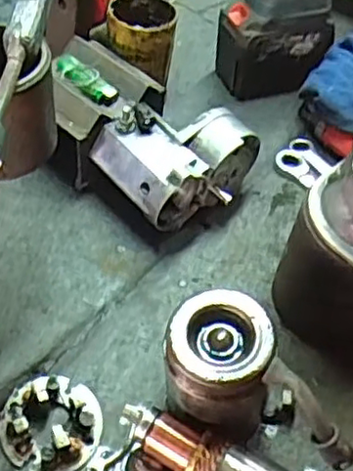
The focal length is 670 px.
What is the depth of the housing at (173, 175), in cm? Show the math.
Endpoints: (136, 103), (230, 202)
Real span ≈ 13.6 cm
Span in the image = sqrt((230 - 136)^2 + (202 - 103)^2) = 137 px
Depth = focal length * real span / span in the image = 670 * 13.6 / 137 = 66.5 cm
